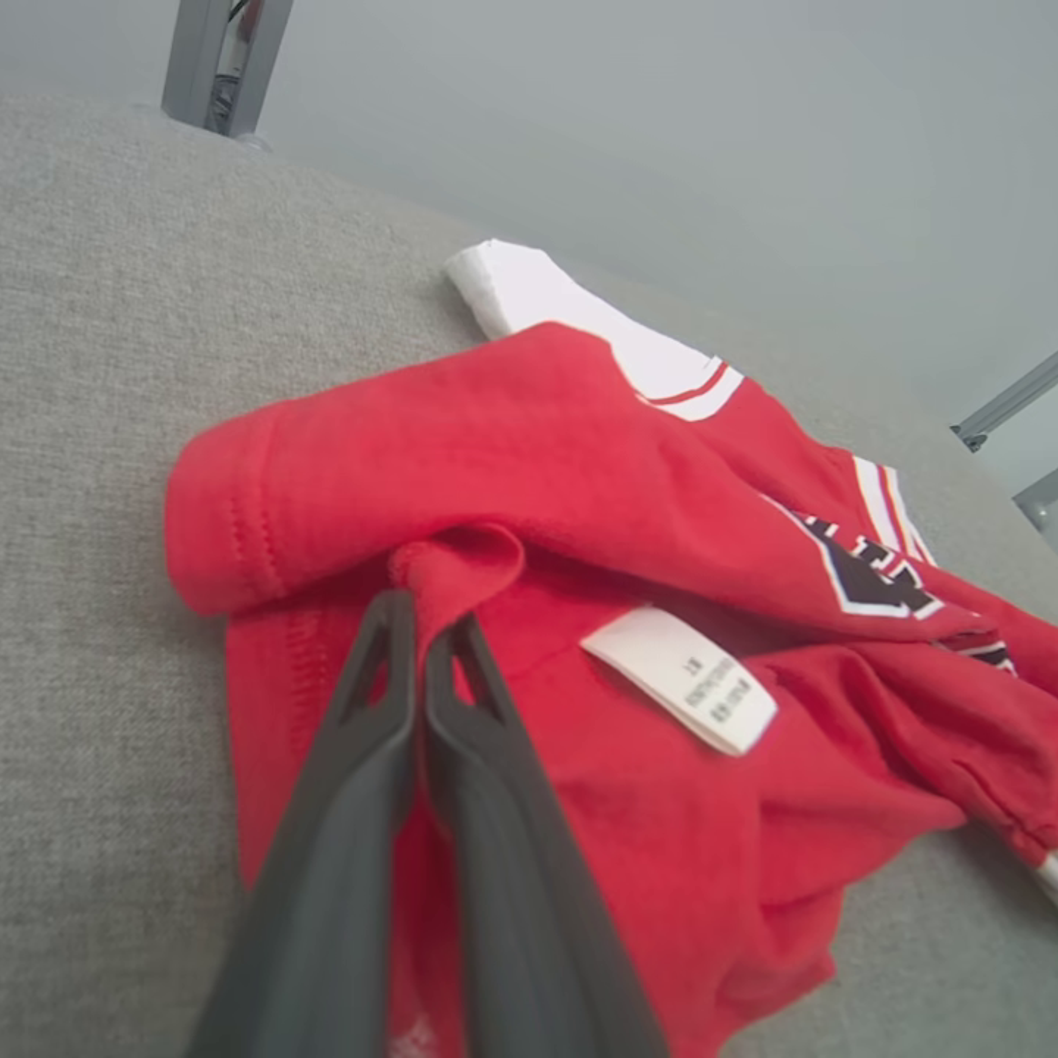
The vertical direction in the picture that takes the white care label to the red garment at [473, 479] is up.
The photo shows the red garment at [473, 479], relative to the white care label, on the left.
